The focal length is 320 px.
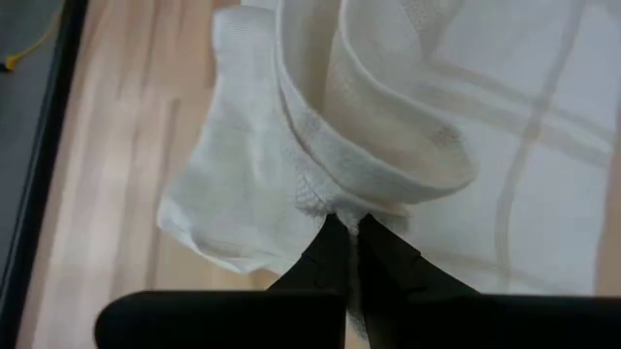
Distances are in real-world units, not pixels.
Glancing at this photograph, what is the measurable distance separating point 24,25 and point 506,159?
3.31 m

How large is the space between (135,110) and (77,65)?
161mm

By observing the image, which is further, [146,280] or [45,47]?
[45,47]

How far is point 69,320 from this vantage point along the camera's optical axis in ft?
1.07

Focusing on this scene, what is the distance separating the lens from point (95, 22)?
43.5 cm

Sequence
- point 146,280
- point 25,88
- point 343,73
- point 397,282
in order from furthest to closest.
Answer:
point 25,88
point 146,280
point 343,73
point 397,282

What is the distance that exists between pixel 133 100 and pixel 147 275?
0.665ft

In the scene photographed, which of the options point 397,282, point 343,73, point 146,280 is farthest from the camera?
point 146,280

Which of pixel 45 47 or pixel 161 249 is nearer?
pixel 161 249

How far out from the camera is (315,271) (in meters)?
0.07

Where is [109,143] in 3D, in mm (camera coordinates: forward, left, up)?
(365, 239, 40)

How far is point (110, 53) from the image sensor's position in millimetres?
404

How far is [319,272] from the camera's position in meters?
0.07

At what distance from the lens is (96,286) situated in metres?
0.32

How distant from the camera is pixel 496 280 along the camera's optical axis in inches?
6.95

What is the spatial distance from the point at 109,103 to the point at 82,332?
0.844ft

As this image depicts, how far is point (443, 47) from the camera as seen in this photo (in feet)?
0.66

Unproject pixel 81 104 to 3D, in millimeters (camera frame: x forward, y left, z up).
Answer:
(405, 301, 96)

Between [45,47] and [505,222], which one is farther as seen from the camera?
[45,47]

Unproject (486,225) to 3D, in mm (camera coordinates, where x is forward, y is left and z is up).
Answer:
(183, -102, -28)

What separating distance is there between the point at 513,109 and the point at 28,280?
0.52 meters

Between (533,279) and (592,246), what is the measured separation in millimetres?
36

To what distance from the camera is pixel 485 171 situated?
0.19m
